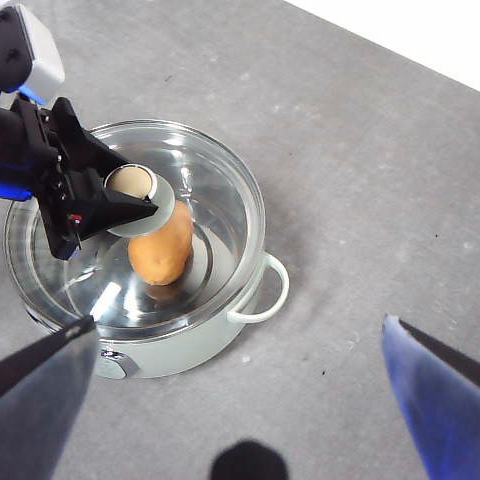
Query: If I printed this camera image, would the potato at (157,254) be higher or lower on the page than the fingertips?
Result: higher
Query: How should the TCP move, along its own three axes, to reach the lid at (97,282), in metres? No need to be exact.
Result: left by 0.16m; down by 0.15m; forward by 0.33m
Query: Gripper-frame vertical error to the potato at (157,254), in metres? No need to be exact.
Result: down by 0.10m
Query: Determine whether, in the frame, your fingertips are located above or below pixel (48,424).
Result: above
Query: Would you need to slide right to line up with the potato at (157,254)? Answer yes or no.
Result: no
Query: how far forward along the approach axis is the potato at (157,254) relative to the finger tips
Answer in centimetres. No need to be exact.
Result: 30cm
